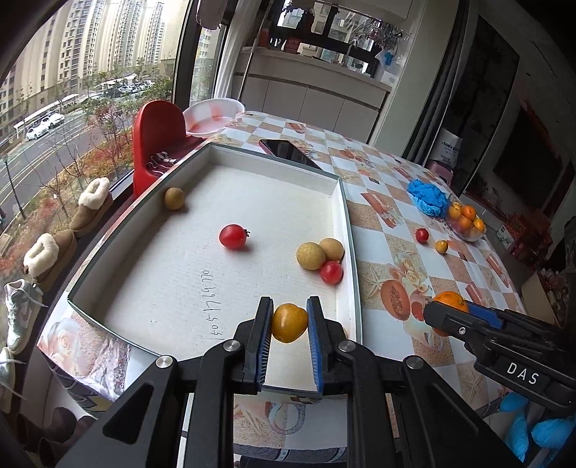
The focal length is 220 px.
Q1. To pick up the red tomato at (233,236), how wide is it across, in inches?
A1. 0.9

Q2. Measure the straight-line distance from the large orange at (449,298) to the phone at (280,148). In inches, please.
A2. 15.3

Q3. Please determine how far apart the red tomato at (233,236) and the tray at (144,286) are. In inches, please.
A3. 3.5

